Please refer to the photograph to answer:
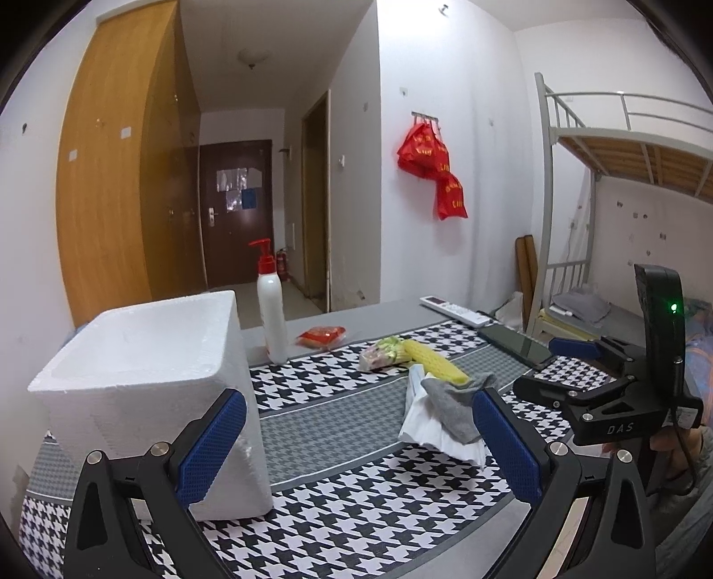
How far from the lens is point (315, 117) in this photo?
2.19m

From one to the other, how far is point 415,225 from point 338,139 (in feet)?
3.06

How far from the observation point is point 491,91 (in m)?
1.45

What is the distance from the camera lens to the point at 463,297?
6.323ft

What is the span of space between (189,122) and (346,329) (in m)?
3.03

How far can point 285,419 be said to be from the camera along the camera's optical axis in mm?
317

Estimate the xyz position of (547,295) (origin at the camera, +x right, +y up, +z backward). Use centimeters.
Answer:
(118.6, 8.7, -143.7)

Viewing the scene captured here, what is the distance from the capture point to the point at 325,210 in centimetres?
219.9

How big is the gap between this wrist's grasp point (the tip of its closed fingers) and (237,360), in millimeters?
131

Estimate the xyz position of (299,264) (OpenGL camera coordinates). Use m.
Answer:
(-0.716, 0.539, -3.219)

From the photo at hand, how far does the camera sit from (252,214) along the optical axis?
3461 millimetres

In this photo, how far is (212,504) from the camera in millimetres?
160

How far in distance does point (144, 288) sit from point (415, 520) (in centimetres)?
148.9

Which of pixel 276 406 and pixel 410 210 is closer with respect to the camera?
pixel 276 406

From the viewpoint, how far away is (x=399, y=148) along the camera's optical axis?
133.7 centimetres

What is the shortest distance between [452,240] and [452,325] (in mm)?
1312

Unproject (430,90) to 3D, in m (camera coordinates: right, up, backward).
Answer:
(0.448, 1.374, -1.272)

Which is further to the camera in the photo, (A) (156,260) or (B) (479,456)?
(A) (156,260)

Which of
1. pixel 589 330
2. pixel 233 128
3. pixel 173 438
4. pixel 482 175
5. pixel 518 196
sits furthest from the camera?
pixel 233 128

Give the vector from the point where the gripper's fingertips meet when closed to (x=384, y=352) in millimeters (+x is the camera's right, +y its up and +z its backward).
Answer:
(40, -31, -286)

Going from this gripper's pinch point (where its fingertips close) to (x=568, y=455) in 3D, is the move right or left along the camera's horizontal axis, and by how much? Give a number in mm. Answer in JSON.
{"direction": "right", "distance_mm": 65}

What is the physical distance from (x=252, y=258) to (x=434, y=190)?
9.566ft

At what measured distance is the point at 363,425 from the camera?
0.31 meters

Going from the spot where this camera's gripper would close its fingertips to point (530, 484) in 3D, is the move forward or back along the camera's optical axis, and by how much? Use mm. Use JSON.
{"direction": "back", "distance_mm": 72}

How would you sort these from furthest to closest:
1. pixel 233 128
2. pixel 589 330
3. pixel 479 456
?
pixel 233 128
pixel 589 330
pixel 479 456

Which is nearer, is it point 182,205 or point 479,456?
point 479,456

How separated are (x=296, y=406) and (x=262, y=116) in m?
4.13
